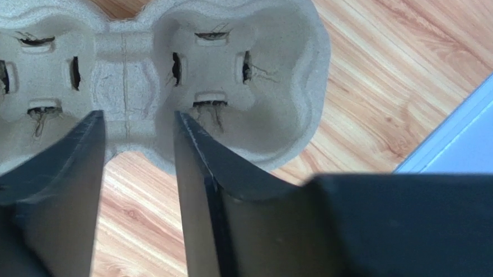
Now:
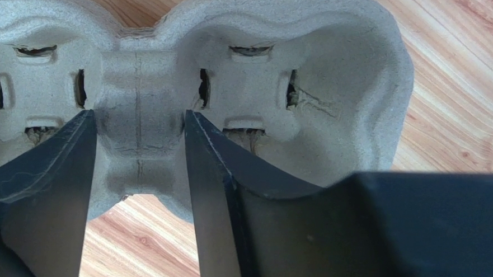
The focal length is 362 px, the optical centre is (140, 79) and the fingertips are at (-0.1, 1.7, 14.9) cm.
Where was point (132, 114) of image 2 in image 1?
[120, 83]
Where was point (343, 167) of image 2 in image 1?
[287, 122]
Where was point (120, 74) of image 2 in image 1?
[110, 52]
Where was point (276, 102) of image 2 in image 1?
[234, 78]
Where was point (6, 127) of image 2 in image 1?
[11, 109]
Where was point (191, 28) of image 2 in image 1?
[164, 12]
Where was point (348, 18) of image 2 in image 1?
[279, 2]
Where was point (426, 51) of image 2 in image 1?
[351, 35]
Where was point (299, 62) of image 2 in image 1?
[250, 44]
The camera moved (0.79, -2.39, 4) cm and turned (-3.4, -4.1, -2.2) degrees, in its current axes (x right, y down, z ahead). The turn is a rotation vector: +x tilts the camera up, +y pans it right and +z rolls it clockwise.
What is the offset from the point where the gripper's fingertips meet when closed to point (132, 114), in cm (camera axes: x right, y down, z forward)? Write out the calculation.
Match in image 1: (120, 83)
Lens distortion: small
Corrected for the turn = (120, 83) rotated by (3.4, 4.1, 2.2) degrees = (146, 61)
Shift in y = 61 - 114 = -53 px
Pixels from centre = 61 - 79 = -18 px
Depth = (focal length * move down - pixels from centre * move ahead) / shift = (362 * (-2.39) - (-18) * 4) / (-53) = (-865.18 - (-72)) / (-53) = -793.18 / (-53) = 15.0 cm
Right of the camera = (x - centre x) * depth / focal length = (132 - 140) * 15.0 / 362 = -0.3 cm
Down from the camera = (y - centre y) * depth / focal length = (114 - 79) * 15.0 / 362 = 1.5 cm
From the fingertips = (right, down, depth) - fingertips = (-0.3, 1.5, 15.0) - (-0.1, 1.7, 14.9) = (-0.2, -0.2, 0.1) cm
Between the fingers? yes
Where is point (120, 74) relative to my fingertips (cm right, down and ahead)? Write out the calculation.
Match in image 1: (110, 52)
Lens distortion: small
Corrected for the turn = (110, 52) rotated by (3.4, 4.1, 2.2) degrees = (137, 30)
Shift in y = 30 - 74 = -44 px
Pixels from centre = 30 - 79 = -49 px
Depth = (focal length * move down - pixels from centre * move ahead) / shift = (362 * (-2.39) - (-49) * 4) / (-44) = (-865.18 - (-196)) / (-44) = -669.18 / (-44) = 15.2 cm
Right of the camera = (x - centre x) * depth / focal length = (120 - 140) * 15.2 / 362 = -0.8 cm
Down from the camera = (y - centre y) * depth / focal length = (74 - 79) * 15.2 / 362 = -0.2 cm
From the fingertips = (right, down, depth) - fingertips = (-0.8, -0.2, 15.2) - (-0.1, 1.7, 14.9) = (-0.7, -1.9, 0.3) cm
Between the fingers? no
